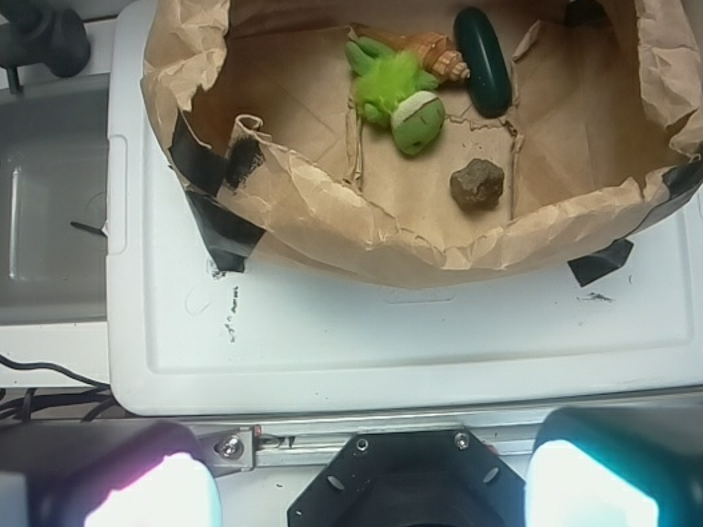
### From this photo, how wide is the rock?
0.033 m

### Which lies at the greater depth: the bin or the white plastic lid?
The white plastic lid

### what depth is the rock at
0.270 m

